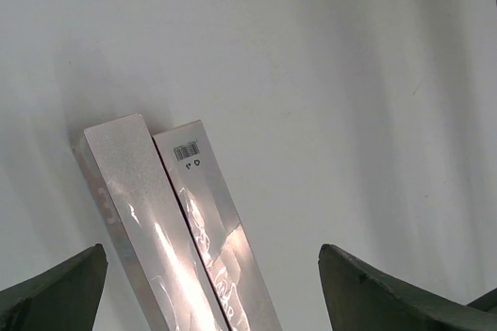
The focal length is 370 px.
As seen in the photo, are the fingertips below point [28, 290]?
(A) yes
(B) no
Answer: (B)
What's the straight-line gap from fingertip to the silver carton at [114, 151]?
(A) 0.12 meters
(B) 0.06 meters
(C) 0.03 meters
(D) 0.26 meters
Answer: (A)
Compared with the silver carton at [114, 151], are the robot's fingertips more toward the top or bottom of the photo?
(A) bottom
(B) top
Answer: (A)
